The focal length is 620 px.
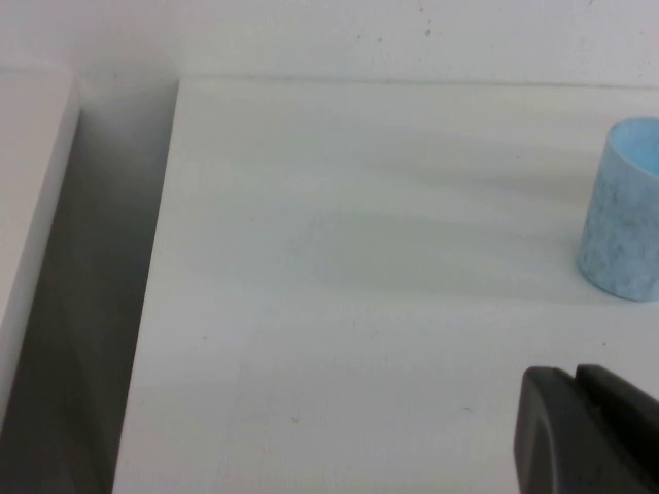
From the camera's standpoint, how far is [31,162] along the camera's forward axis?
1.423ft

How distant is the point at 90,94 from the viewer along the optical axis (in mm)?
547

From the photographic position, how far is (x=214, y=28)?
52.2 centimetres

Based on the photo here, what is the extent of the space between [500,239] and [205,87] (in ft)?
0.934

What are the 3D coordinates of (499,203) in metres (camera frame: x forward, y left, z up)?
(0.441, -0.123, 0.037)

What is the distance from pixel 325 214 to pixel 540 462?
323mm

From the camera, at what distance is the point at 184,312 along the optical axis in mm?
337

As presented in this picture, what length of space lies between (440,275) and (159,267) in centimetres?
16.7

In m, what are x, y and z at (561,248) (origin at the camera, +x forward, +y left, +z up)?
(0.406, -0.153, 0.004)

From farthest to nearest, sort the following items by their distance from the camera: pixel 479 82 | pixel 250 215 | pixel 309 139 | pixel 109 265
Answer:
pixel 109 265 > pixel 479 82 > pixel 309 139 > pixel 250 215

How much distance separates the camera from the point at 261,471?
0.270m

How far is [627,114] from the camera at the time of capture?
564 mm

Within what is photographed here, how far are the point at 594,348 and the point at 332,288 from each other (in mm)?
147

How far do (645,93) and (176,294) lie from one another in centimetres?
49.8

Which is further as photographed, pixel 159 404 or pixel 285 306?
pixel 285 306

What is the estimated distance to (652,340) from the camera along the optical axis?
13.68 inches

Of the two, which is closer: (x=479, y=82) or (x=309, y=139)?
(x=309, y=139)

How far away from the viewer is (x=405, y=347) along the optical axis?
1.084ft

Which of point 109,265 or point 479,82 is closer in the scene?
point 479,82

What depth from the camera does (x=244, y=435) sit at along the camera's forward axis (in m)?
0.283

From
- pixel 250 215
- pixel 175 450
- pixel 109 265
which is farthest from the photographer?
pixel 109 265

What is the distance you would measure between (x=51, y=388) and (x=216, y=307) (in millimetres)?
520

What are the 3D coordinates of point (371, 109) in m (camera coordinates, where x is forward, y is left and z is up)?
(0.531, -0.039, 0.125)
